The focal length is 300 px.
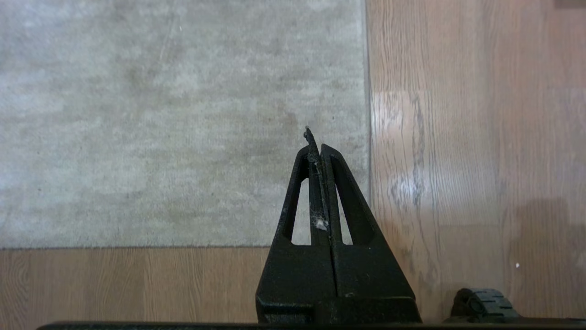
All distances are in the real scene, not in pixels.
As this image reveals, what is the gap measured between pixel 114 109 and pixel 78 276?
0.379 metres

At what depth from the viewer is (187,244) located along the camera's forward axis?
64.2 cm

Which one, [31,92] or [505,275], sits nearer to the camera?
[505,275]

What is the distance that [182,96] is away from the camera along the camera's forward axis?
673 mm

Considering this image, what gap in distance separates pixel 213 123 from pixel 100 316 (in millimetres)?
476

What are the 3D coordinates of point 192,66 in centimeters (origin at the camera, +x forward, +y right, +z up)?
(67.9, -23.1, 23.7)

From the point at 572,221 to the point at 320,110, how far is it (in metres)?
0.584

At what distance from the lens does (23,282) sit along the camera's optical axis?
2.178 ft

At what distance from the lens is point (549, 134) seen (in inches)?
25.44

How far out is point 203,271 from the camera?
0.641 m

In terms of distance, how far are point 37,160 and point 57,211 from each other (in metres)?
0.129

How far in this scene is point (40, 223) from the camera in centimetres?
66.6

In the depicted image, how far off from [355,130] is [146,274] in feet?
1.809

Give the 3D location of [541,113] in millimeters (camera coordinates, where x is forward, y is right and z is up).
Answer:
(651, 550, 126)

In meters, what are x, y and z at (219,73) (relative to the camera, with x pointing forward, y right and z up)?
(0.675, -0.167, 0.219)

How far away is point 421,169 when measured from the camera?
649mm

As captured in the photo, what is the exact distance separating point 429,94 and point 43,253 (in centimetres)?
93.9

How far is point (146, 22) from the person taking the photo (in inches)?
27.31

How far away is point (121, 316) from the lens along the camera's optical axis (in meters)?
0.626
